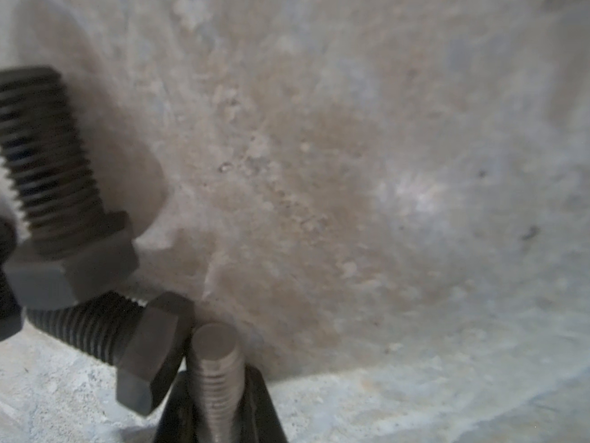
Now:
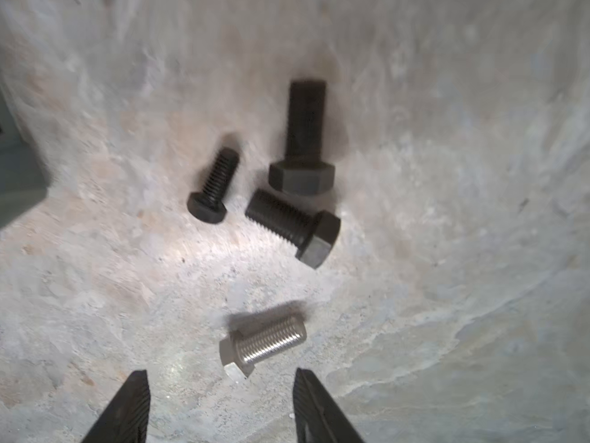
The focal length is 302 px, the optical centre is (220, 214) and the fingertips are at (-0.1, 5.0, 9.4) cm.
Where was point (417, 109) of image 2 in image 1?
[261, 86]
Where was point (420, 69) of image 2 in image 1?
out of view
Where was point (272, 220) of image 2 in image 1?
[70, 331]
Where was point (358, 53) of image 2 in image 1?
out of view
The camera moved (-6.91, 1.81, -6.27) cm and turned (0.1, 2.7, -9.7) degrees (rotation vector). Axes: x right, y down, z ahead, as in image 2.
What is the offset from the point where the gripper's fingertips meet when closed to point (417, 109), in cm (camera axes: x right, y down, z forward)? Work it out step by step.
Match in image 1: (261, 86)
Lens distortion: small
Corrected for the turn = (261, 86) rotated by (-0.1, -2.7, 9.7) degrees = (267, 95)
Parallax in x = 267 - 417 = -150 px
Pixels from centre = 267 - 220 = 47 px
Depth = (focal length × move right - pixels from centre × move ahead) / parallax = (302 × (-6.91) - 47 × (-6.27)) / (-150) = (-2086.82 - (-294.69)) / (-150) = -1792.13 / (-150) = 11.9 cm
Right of the camera ≈ 7.8 cm
Down from the camera ≈ -3.9 cm
Offset = (right, down, depth) - fingertips = (7.8, -3.9, 11.9) - (-0.1, 5.0, 9.4) = (7.9, -8.9, 2.5) cm
Between the fingers? no
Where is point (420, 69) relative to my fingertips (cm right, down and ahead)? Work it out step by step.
Match in image 1: out of view, so can't triangulate
Depth by eye ≈ 11.2 cm
Right of the camera ≈ 7.4 cm
Down from the camera ≈ -5.1 cm
Offset = (right, down, depth) - fingertips = (7.4, -5.1, 11.2) - (-0.1, 5.0, 9.4) = (7.5, -10.1, 1.8) cm
Between the fingers? no
